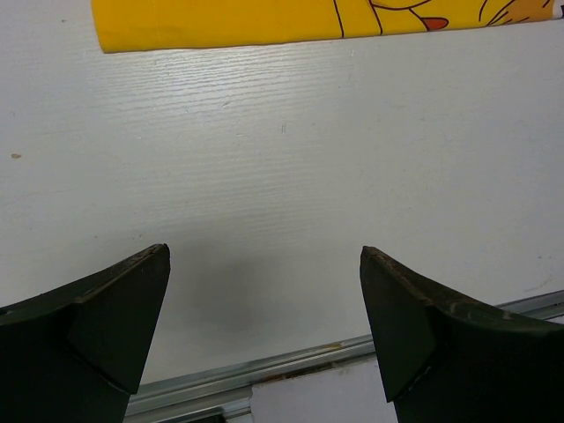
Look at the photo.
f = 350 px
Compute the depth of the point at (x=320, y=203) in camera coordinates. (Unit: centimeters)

30 cm

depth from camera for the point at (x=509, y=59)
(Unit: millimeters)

305 mm

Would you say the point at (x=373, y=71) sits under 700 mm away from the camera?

Yes

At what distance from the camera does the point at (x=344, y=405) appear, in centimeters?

34 cm

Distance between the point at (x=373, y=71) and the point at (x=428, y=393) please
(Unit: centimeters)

26 cm

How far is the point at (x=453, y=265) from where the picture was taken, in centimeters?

34 cm

